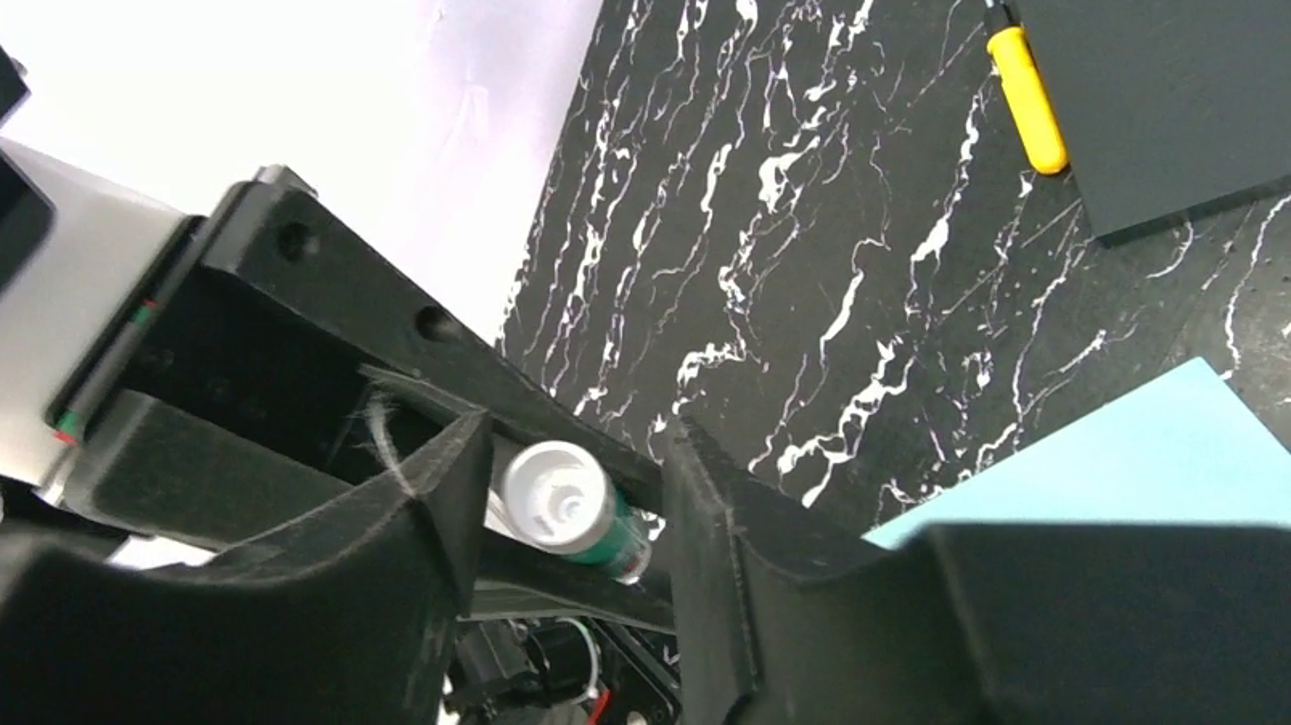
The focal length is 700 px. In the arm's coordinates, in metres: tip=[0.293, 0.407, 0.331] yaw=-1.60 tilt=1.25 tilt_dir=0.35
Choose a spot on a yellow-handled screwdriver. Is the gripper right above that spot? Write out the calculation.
Yellow-handled screwdriver: pixel (1023, 89)
Going straight down, the gripper lands at: (1038, 459)
Error right in the picture: about 0.024 m, after correcting for the viewing angle (in raw pixels, the point is left of the landing spot)
Error up in the picture: about 0.189 m
Picture right, in the arm's axes = (cos(yaw), sin(yaw)) = (cos(-1.60), sin(-1.60)) = (-0.029, -1.000)
Picture up, in the arm's axes = (-sin(yaw), cos(yaw)) = (1.000, -0.029)
Move = error right * picture right + error up * picture up = 0.024 * (-0.029, -1.000) + 0.189 * (1.000, -0.029) = (0.188, -0.029) m
Goal = tip + move = (0.293, 0.407) + (0.188, -0.029) = (0.481, 0.378) m
Length of the move = sqrt(0.188^2 + (-0.029)^2) = 0.190 m
Lined up (within 0.02 m)? 0.190 >= 0.02, so no
